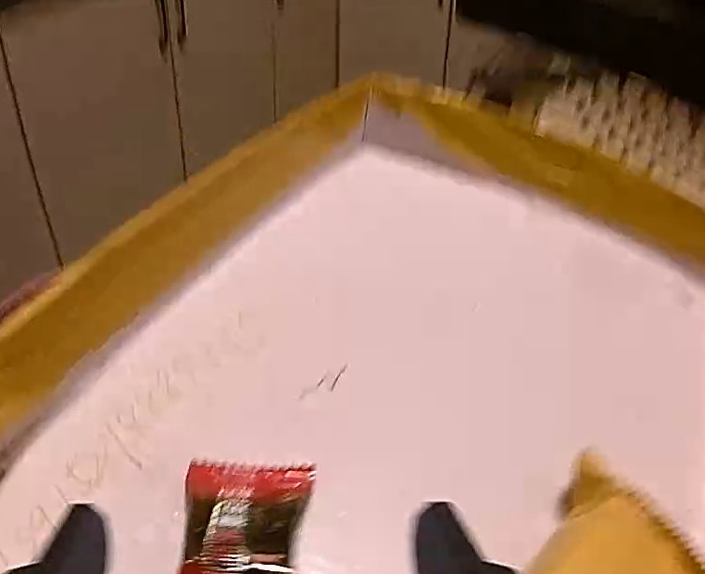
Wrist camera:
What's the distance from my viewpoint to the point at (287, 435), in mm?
176 mm

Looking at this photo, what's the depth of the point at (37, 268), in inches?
36 in

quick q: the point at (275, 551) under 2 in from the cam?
no

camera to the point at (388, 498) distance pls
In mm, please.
163 mm

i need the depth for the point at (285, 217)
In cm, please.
27 cm

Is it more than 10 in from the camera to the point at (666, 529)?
no

